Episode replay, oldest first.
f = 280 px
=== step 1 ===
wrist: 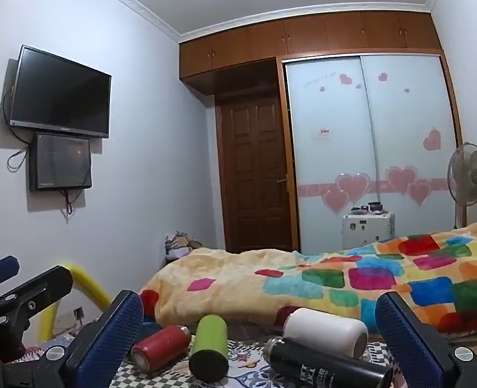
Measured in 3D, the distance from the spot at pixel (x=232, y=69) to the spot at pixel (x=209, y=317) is 2.5m.
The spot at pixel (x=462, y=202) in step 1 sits 1.4m from the camera.
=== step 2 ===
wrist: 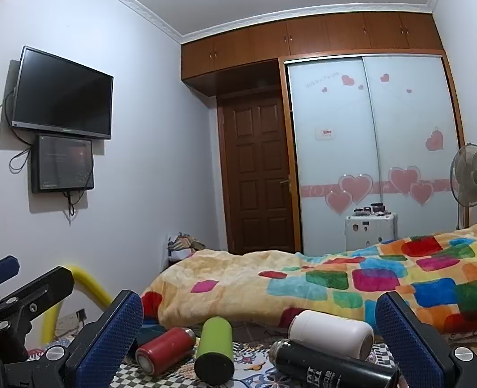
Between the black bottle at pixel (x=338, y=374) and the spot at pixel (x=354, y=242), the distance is 1.7m.
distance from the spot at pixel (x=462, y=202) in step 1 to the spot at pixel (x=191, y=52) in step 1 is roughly 2.8m
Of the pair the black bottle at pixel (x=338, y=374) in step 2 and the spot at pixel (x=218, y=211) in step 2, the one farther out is the spot at pixel (x=218, y=211) in step 2.
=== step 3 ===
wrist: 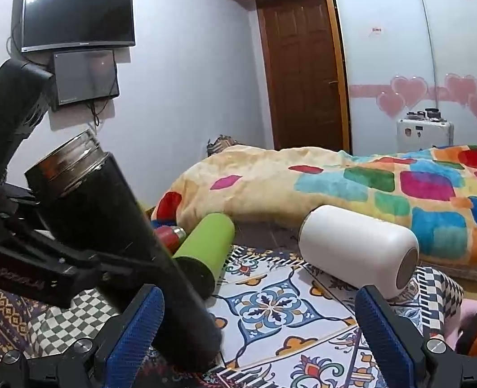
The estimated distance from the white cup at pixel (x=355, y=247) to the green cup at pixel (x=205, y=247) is 0.2m.
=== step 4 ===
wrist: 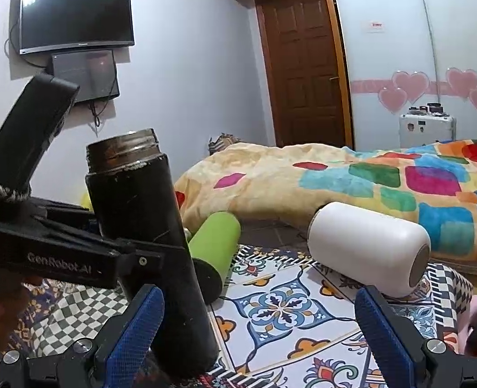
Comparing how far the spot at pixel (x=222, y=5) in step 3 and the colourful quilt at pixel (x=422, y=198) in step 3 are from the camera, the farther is the spot at pixel (x=222, y=5) in step 3.
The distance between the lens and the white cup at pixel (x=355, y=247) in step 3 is 0.3m.
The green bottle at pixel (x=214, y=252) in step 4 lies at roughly 0.3m from the camera.
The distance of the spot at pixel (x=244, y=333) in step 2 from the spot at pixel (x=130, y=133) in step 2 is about 1.7m.
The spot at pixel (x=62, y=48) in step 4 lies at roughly 1.0m from the camera.
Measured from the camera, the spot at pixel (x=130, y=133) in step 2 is 1.9m away.
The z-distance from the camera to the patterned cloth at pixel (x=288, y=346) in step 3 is 0.2m.
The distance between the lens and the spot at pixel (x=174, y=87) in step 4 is 1.9m.
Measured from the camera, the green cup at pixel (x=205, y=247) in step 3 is 0.3m away.
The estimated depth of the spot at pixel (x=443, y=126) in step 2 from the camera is 1.8m.
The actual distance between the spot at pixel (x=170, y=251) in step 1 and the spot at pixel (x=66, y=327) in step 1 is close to 1.1m.
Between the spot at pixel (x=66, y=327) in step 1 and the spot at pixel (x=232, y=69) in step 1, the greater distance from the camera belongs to the spot at pixel (x=232, y=69) in step 1.
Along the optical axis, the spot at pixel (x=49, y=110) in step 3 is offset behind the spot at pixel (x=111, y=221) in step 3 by 1.0m.
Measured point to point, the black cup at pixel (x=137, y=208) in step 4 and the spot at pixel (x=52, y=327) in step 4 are 0.3m apart.
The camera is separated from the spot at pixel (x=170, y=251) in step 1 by 2.2m.
